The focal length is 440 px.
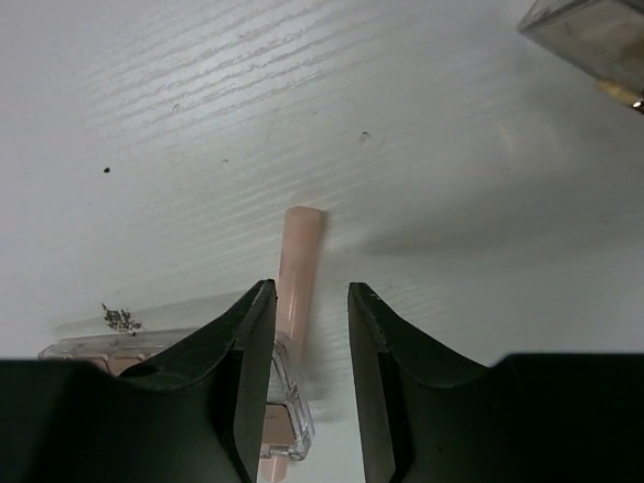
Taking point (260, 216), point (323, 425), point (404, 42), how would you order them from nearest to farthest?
point (404, 42)
point (260, 216)
point (323, 425)

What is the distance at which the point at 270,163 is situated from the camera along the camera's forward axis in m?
0.160

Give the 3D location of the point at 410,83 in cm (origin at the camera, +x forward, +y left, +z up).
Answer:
(14.2, -2.9, 5.2)

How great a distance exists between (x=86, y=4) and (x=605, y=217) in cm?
19.6

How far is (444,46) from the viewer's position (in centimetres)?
13.6

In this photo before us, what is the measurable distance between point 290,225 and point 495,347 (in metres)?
0.091

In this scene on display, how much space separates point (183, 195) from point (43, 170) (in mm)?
65

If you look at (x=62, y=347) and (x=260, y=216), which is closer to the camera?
(x=260, y=216)

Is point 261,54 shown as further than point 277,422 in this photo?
No

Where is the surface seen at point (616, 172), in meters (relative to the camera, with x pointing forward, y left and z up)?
(0.140, -0.095, 0.022)

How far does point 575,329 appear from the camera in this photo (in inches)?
6.31

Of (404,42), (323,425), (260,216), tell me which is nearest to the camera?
(404,42)

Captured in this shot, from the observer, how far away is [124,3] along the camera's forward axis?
0.150 meters

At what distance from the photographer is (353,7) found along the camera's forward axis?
0.137 metres

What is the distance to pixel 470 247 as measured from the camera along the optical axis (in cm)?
15.7

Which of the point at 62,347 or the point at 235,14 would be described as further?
the point at 62,347

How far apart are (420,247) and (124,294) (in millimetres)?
131

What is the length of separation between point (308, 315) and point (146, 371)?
0.107m

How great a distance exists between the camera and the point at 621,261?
0.489ft

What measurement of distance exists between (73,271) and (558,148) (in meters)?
0.202

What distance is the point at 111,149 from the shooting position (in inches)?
6.69

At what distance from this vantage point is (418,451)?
6.2 cm

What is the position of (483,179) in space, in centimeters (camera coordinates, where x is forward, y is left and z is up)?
(14.8, -5.5, 2.1)
